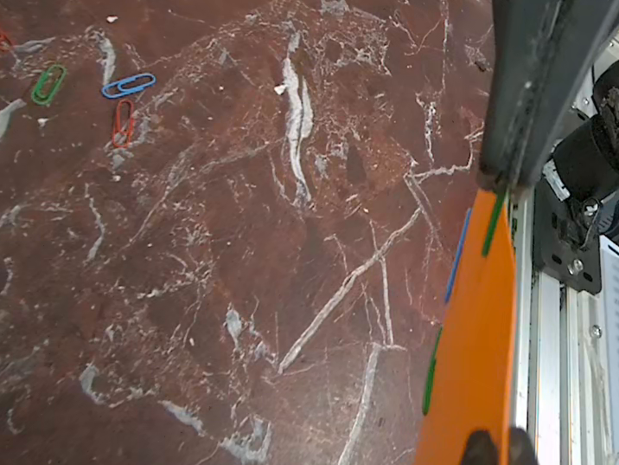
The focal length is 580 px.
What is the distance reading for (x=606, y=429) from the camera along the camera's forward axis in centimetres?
41.1

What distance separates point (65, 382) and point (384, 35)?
312 mm

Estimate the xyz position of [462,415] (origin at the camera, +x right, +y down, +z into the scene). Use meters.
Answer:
(0.024, 0.026, 0.092)

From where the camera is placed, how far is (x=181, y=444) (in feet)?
1.013

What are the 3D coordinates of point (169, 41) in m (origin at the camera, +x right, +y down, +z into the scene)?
(-0.082, -0.111, 0.386)

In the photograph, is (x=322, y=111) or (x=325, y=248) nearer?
(x=325, y=248)

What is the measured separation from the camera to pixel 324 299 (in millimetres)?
363

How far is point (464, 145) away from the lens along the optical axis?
1.538ft

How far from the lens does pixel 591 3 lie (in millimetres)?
82

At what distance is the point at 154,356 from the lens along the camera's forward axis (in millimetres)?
318

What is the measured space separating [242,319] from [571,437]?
235 millimetres

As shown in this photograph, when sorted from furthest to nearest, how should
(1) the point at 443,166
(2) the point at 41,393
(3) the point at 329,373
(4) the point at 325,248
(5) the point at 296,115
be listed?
1. (1) the point at 443,166
2. (5) the point at 296,115
3. (4) the point at 325,248
4. (3) the point at 329,373
5. (2) the point at 41,393

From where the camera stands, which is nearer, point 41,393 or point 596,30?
point 596,30

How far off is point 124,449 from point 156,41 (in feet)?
0.685

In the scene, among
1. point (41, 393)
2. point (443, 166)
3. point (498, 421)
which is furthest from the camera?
point (443, 166)

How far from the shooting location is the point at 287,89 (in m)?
0.411

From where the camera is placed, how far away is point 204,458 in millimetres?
310

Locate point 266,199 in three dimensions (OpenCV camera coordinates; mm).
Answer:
(-22, -20, 373)

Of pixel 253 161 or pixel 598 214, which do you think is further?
pixel 598 214

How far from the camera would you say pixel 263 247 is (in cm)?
36.0

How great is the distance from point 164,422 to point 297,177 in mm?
144

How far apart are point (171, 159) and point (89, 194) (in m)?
0.043

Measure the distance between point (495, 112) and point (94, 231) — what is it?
0.269m
